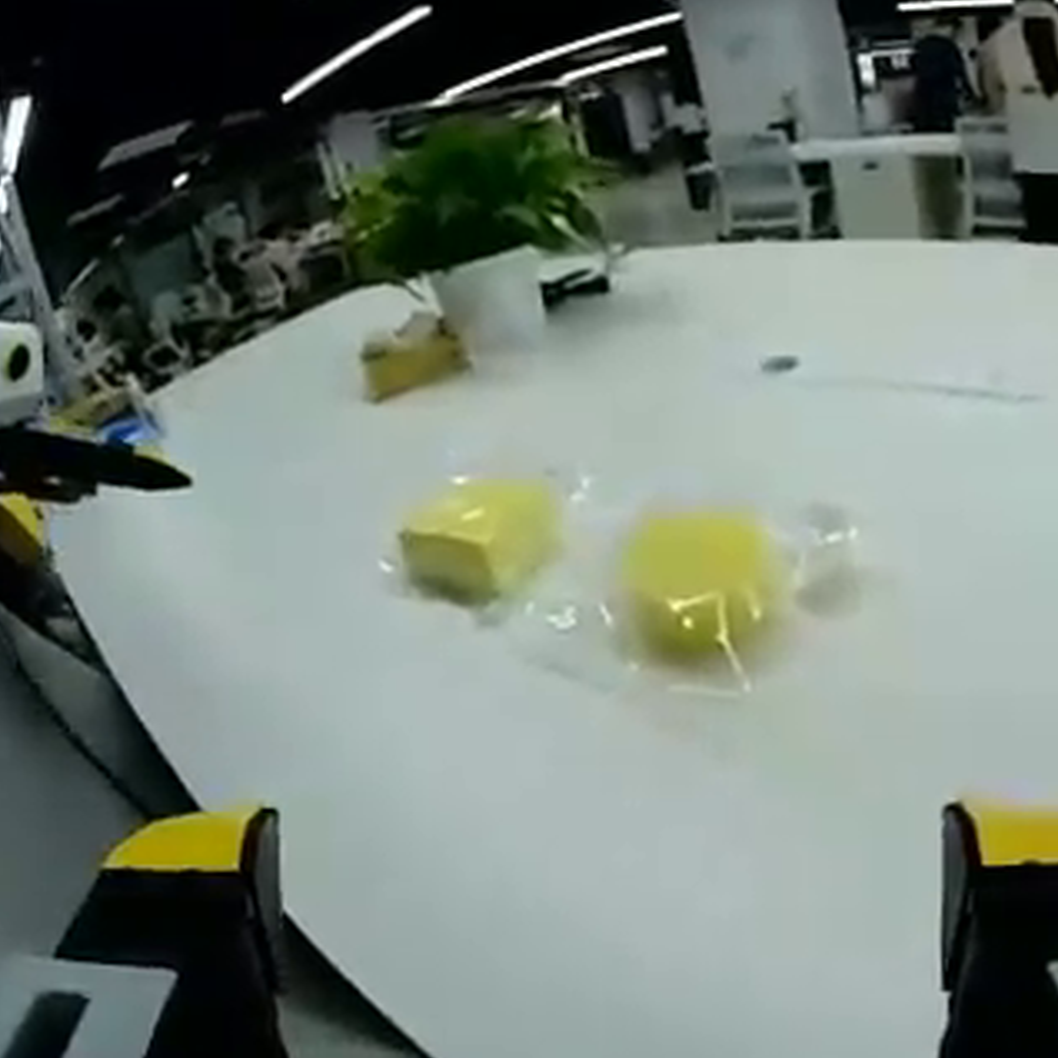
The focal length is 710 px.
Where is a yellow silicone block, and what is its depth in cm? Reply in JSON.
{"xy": [480, 537], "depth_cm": 41.7}
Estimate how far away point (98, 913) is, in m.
0.06
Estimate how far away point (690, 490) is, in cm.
48.9
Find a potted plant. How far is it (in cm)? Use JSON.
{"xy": [464, 211], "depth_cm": 81.1}
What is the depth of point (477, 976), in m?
0.22
